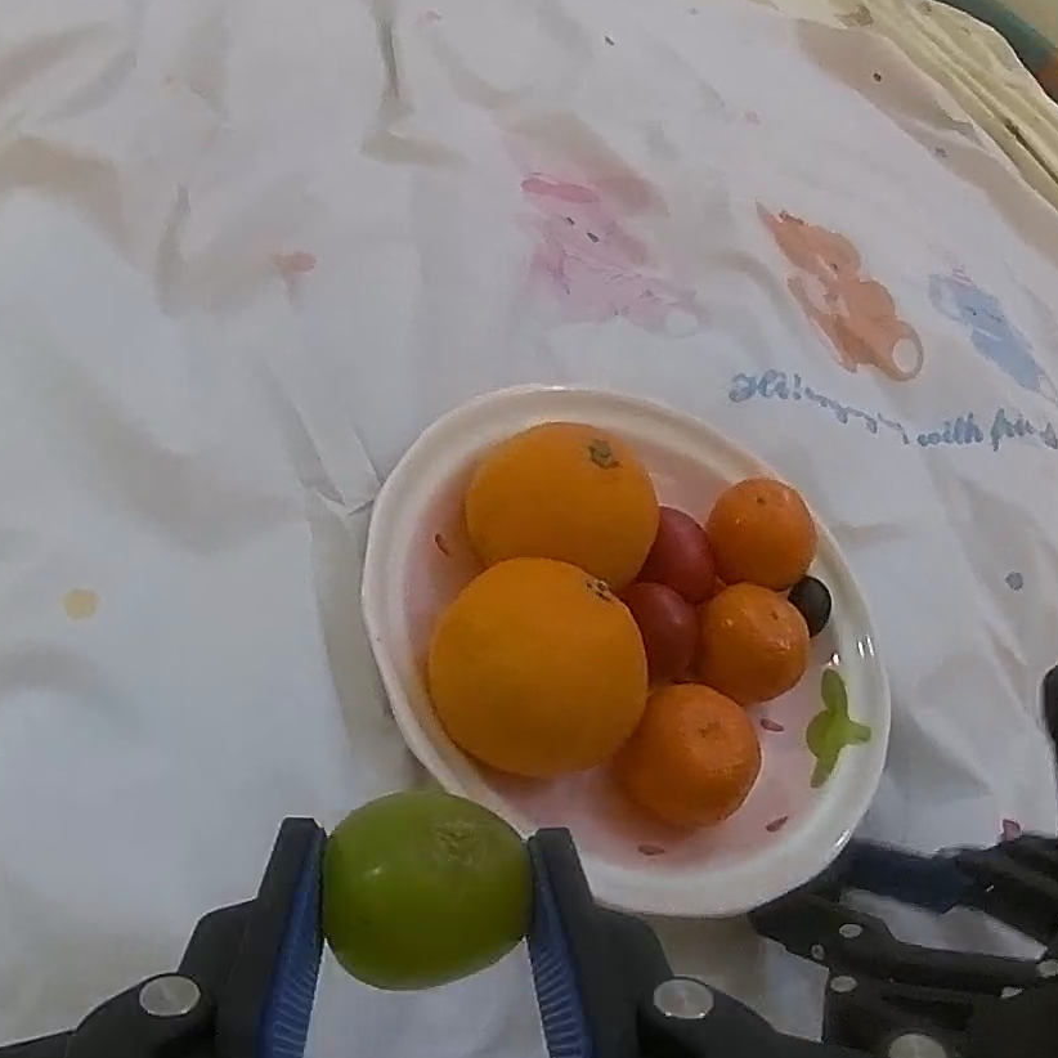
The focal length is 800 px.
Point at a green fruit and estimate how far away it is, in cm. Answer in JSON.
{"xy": [424, 906], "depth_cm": 10.9}
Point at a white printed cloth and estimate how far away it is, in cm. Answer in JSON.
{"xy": [110, 492], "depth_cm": 23.2}
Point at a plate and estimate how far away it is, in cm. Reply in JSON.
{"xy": [689, 872], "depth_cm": 21.9}
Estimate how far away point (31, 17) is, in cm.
26.9
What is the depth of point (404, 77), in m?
0.377
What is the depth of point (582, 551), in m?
0.236
